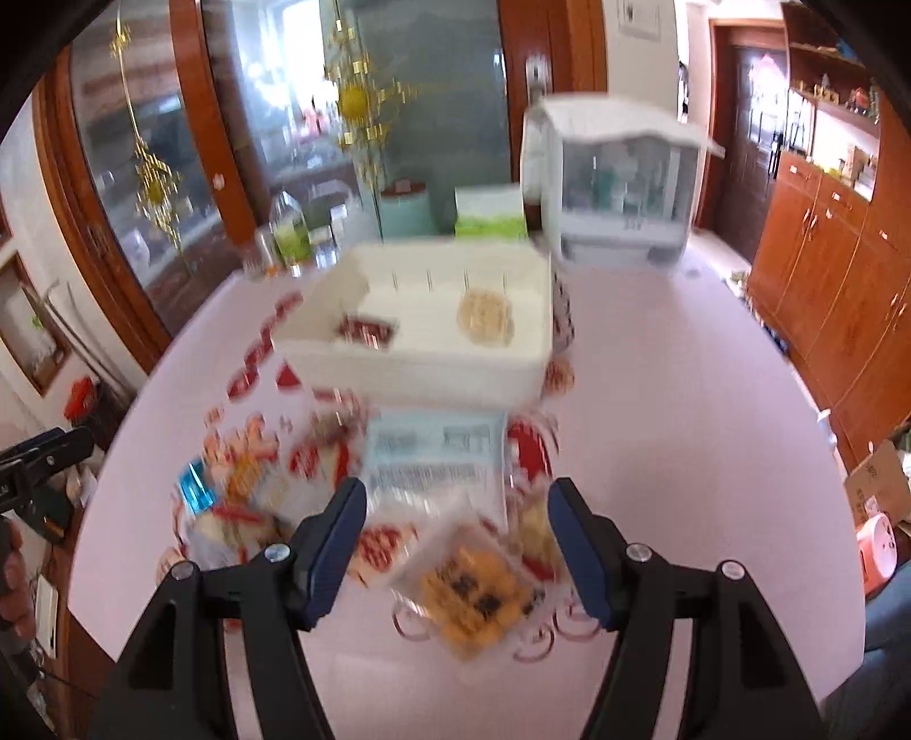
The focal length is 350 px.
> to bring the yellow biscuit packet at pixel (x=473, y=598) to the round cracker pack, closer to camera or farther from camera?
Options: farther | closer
farther
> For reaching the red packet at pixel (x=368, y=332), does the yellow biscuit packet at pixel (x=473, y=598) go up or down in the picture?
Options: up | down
up
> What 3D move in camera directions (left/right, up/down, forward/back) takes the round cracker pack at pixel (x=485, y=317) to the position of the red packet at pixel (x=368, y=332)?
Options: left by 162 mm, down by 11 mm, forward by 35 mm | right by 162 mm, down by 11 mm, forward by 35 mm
left by 162 mm, down by 11 mm, forward by 35 mm
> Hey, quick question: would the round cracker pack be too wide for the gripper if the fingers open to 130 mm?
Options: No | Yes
No
